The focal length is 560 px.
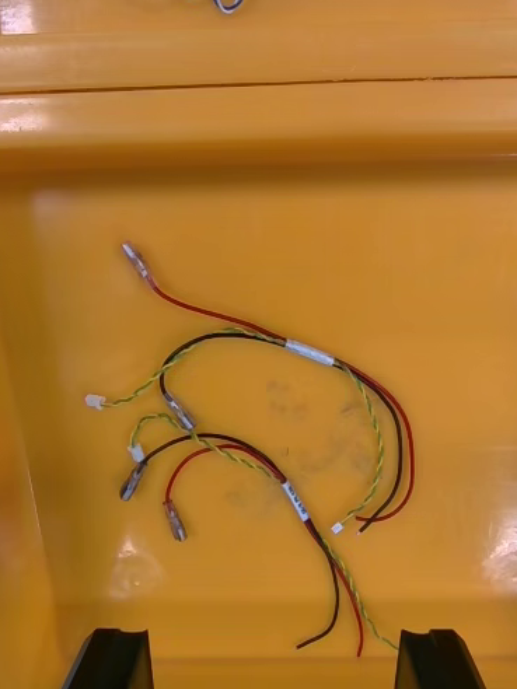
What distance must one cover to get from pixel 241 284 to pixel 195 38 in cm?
10.3

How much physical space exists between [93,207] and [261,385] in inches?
4.24

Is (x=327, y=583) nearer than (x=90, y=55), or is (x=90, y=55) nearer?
(x=90, y=55)

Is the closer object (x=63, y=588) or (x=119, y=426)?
(x=119, y=426)

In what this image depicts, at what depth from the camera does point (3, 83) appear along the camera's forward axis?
0.172 meters

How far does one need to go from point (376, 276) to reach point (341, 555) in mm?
147

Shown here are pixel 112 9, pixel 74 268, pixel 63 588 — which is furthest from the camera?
pixel 63 588

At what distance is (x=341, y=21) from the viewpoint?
0.723ft

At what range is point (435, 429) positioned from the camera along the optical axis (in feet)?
0.863

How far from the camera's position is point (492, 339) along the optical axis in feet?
0.821

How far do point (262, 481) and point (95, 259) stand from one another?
13.1cm

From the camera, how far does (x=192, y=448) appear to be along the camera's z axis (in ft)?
0.888

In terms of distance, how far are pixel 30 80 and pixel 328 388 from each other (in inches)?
6.59

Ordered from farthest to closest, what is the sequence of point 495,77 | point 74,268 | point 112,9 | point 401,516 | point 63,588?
point 63,588, point 401,516, point 74,268, point 112,9, point 495,77

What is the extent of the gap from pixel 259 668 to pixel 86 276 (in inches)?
9.14

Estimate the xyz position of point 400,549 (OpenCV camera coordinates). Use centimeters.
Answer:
(7.4, 10.8, 28.2)

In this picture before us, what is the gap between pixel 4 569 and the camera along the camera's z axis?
0.259 metres

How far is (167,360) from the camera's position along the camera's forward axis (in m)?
0.256

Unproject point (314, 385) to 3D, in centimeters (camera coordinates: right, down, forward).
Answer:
(2.6, 2.0, 25.9)

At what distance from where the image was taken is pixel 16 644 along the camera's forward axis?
26.5cm

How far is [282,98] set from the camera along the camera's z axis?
0.556ft

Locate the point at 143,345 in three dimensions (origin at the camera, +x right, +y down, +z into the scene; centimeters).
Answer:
(-5.3, 0.1, 25.7)
